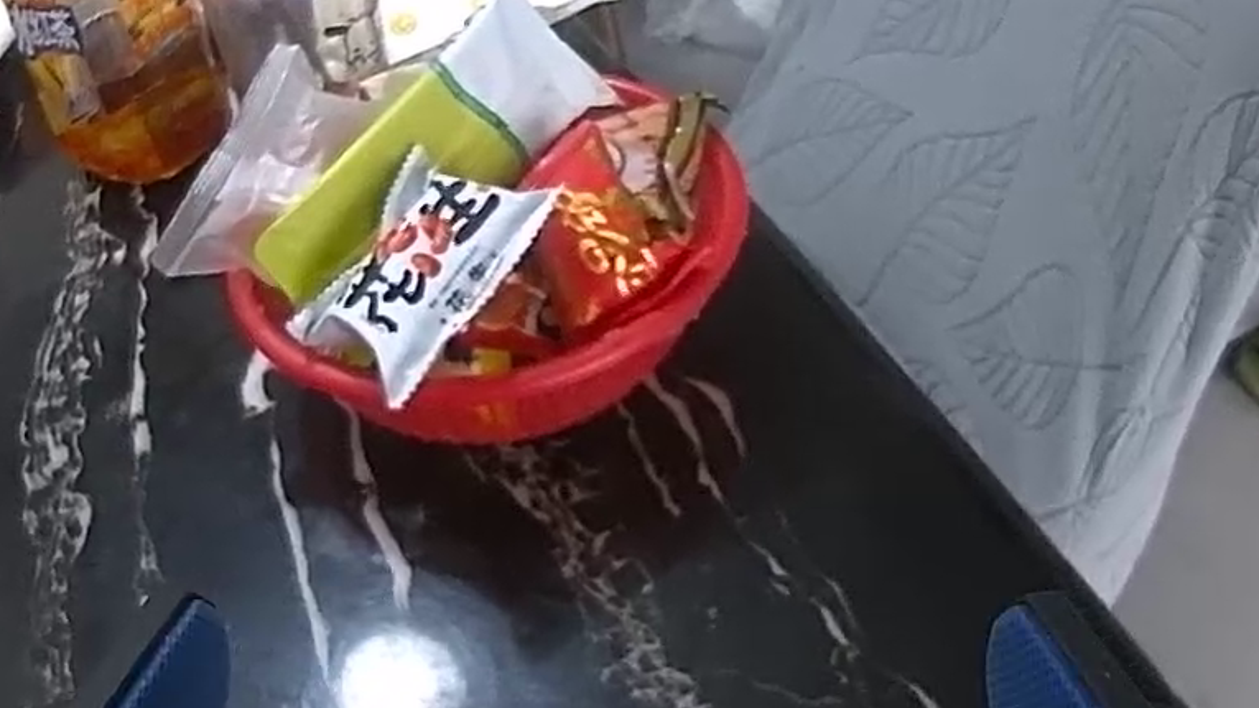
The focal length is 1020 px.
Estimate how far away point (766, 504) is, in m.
0.311
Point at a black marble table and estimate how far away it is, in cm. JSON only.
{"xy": [631, 672], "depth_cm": 27.2}
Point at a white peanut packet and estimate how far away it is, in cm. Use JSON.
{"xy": [433, 270], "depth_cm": 27.4}
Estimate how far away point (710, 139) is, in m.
0.358
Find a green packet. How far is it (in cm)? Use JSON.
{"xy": [376, 168], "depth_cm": 29.9}
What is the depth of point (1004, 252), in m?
0.556
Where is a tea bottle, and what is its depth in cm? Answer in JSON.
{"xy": [112, 30], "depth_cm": 41.9}
